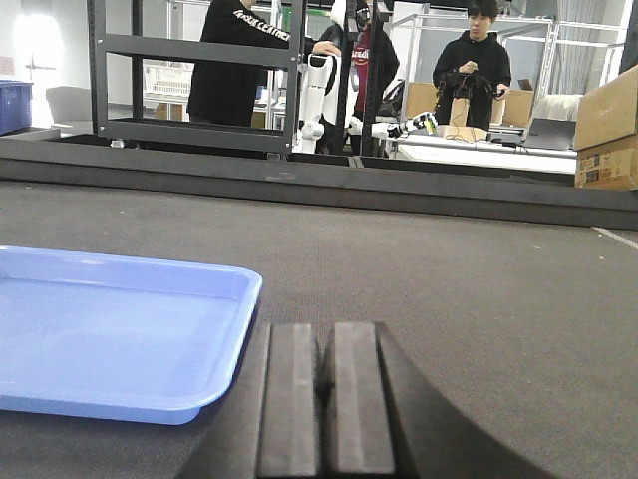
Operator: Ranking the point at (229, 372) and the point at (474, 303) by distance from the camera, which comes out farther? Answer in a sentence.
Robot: Out of the point at (229, 372) and the point at (474, 303), the one further from the camera is the point at (474, 303).
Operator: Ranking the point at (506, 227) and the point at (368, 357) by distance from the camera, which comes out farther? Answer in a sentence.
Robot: Out of the point at (506, 227) and the point at (368, 357), the one further from the camera is the point at (506, 227).
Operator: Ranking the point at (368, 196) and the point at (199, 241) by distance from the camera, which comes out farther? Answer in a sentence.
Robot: Out of the point at (368, 196) and the point at (199, 241), the one further from the camera is the point at (368, 196).
